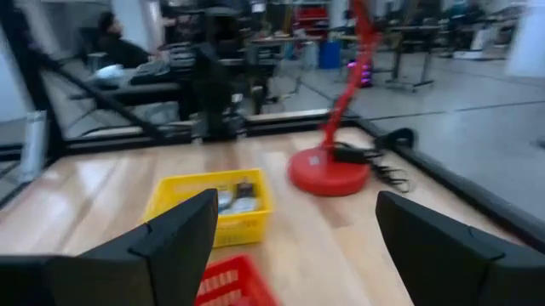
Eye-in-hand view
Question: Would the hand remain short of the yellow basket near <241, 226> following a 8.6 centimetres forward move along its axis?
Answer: yes

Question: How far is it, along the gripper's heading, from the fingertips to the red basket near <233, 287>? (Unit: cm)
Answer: 11.3 centimetres

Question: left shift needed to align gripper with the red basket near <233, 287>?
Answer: yes

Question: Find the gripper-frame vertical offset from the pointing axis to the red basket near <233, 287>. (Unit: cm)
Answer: down by 16.3 centimetres

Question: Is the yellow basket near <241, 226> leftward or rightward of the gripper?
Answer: left

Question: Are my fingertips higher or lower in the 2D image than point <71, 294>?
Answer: higher

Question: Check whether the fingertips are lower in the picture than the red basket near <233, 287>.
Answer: no

